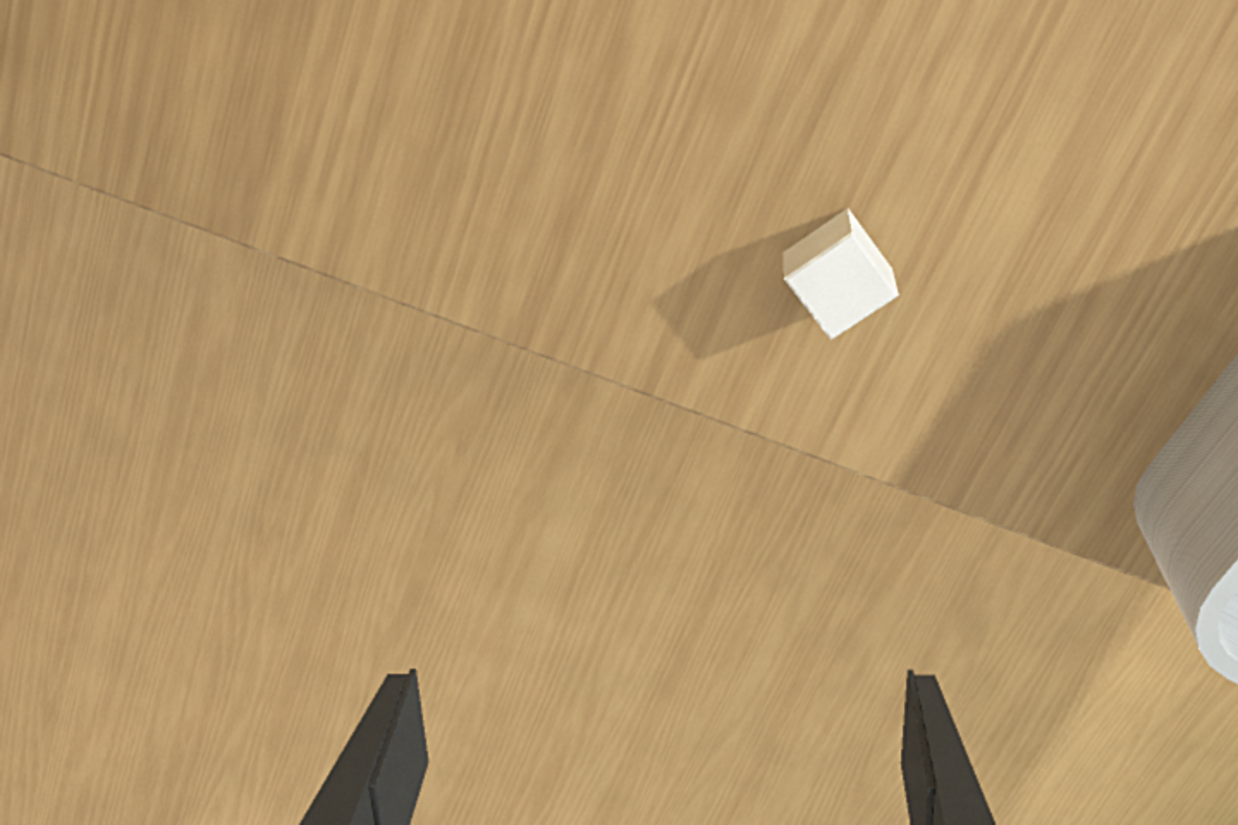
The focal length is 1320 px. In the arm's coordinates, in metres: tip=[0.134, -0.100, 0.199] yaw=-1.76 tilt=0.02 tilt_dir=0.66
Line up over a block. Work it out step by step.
Block: at (839, 274)
Spot straight below the gripper: (720, 174)
Gap right in the image: about 0.036 m
Gap up in the image: about -0.023 m
Image right, in the arm's axes = (cos(yaw), sin(yaw)) = (cos(-1.76), sin(-1.76)) = (-0.188, -0.982)
Image up, in the arm's axes = (-sin(yaw), cos(yaw)) = (0.982, -0.188)
Move = gap right * image right + gap up * image up = 0.036 * (-0.188, -0.982) + (-0.023) * (0.982, -0.188) = (-0.029, -0.031) m
Goal = tip + move = (0.134, -0.100) + (-0.029, -0.031) = (0.105, -0.131) m
Distance to move = sqrt((-0.029)^2 + (-0.031)^2) = 0.042 m
Lined up before the move (within 0.02 m)? 0.042 >= 0.02, so no
